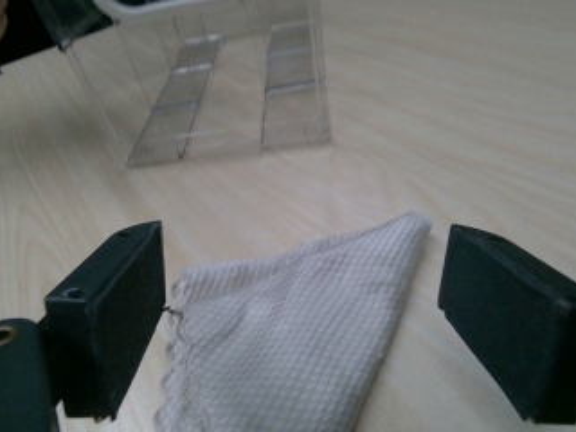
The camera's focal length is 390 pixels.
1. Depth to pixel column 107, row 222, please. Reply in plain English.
Pixel column 107, row 222 sits 22.9 cm from the camera.
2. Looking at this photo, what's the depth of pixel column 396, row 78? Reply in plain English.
The depth at pixel column 396, row 78 is 31.2 cm.
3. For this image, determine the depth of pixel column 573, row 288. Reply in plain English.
The distance between the camera and pixel column 573, row 288 comes out to 7.0 cm.
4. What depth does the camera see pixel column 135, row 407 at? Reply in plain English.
Seen from the camera, pixel column 135, row 407 lies at a depth of 14.7 cm.
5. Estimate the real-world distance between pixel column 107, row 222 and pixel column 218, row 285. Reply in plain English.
The actual distance between pixel column 107, row 222 and pixel column 218, row 285 is close to 10.6 cm.
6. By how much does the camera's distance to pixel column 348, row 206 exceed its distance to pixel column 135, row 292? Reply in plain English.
The depth of pixel column 348, row 206 exceeds that of pixel column 135, row 292 by 13.5 cm.
